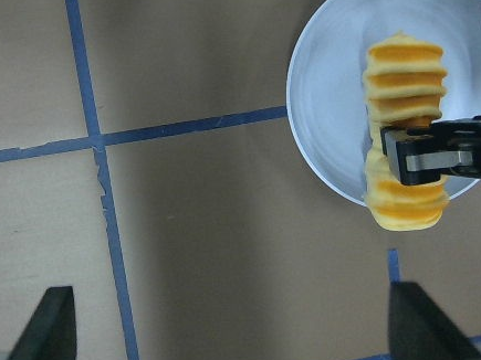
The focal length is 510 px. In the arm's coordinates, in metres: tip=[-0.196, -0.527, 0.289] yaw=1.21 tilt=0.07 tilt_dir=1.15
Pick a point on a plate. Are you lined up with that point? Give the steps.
Plate: pixel (420, 1)
Spot straight below the gripper: (181, 139)
Offset right in the picture ≈ 0.212 m
Offset up in the picture ≈ 0.120 m
Picture right, in the arm's axes = (cos(yaw), sin(yaw)) = (cos(1.21), sin(1.21)) = (0.353, 0.936)
Picture up, in the arm's axes = (-sin(yaw), cos(yaw)) = (-0.936, 0.353)
Move = offset right × picture right + offset up × picture up = 0.212 × (0.353, 0.936) + 0.120 × (-0.936, 0.353) = (-0.037, 0.241) m
New position = tip + move = (-0.196, -0.527) + (-0.037, 0.241) = (-0.233, -0.286) m
Distance to move = √((-0.037)² + 0.241²) = 0.244 m
Lined up (within 0.02 m)? 0.244 ≥ 0.02, so no
